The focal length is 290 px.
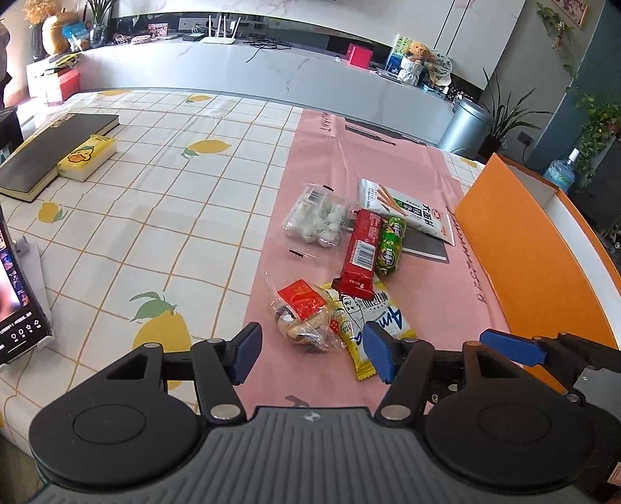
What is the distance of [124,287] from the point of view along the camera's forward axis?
200 mm

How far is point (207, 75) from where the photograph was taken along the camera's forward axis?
1.342 m

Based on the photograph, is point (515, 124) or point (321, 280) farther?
point (515, 124)

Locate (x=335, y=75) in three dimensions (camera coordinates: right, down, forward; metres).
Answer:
(0.135, -1.041, 1.390)

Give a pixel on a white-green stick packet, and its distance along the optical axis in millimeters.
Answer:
(408, 209), 345 millimeters

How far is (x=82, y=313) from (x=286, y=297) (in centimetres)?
16.7

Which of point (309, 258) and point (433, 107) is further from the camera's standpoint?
point (433, 107)

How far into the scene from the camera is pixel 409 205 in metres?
0.351

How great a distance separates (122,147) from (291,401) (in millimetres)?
373

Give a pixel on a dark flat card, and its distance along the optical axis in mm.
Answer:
[425,248], 319 mm

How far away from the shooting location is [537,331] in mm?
233

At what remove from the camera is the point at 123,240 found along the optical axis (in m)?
0.226

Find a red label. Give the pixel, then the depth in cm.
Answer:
[307, 314], 18.2 cm

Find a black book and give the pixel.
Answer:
(47, 155)

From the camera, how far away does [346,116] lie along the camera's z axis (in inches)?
62.23

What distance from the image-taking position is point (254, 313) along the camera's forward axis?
21.8 cm

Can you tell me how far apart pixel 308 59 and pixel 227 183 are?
1.438 m

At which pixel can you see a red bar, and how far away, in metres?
(361, 252), 0.254 metres

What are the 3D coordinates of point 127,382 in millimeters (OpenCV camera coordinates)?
(-50, 34, 62)

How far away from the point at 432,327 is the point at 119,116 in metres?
0.539

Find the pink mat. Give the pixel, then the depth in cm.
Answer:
(318, 155), 38.9 cm

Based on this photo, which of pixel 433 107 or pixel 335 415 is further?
pixel 433 107

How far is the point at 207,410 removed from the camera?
0.197 feet
